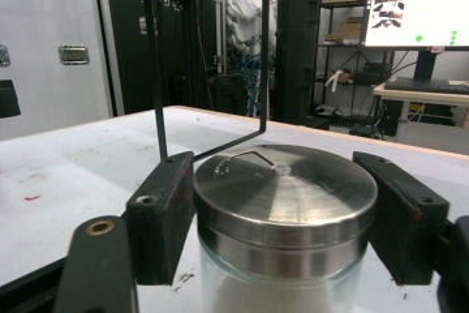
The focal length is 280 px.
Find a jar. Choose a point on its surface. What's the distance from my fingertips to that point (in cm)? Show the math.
Where the fingertips would meet: pixel (268, 172), depth ≈ 11.2 cm
Jar: pixel (285, 197), depth ≈ 5.8 cm
Ahead = object depth - fingertip depth = 5.8 - 11.2 = -5.4 cm
Right of the fingertips ≈ -0.1 cm
Down from the fingertips ≈ 0.2 cm
Total distance = √(ahead² + right² + down²) = √((-5.4)² + (-0.1)² + 0.2²) = 5.4 cm
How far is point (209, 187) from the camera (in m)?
0.062
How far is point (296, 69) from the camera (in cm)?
237.8
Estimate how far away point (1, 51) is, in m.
1.402
